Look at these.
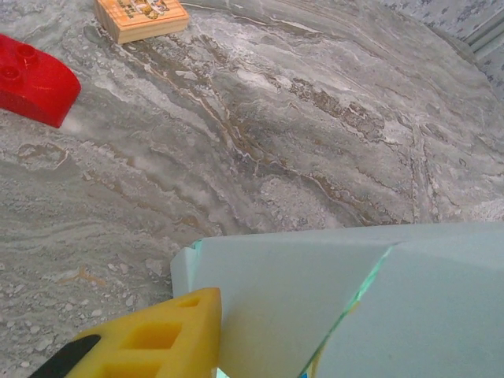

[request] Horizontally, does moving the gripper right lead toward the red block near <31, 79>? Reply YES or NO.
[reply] NO
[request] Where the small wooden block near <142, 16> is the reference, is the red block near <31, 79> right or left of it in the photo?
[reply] left
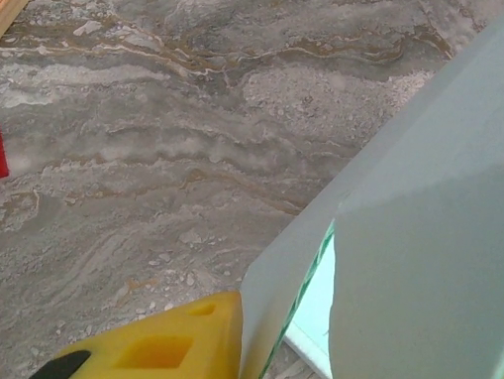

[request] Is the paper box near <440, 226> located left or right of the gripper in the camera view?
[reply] right
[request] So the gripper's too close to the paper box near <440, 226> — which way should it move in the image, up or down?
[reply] down
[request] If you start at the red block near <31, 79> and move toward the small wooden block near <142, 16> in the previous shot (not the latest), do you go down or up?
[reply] up
